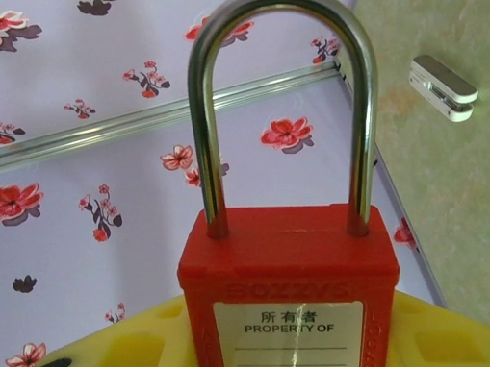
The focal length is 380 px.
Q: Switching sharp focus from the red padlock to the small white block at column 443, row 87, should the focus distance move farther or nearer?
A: farther
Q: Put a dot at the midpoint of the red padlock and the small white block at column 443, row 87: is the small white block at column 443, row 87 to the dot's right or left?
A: right
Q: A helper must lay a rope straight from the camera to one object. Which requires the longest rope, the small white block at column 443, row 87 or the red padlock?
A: the small white block
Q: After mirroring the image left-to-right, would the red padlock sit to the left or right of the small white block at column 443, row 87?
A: right
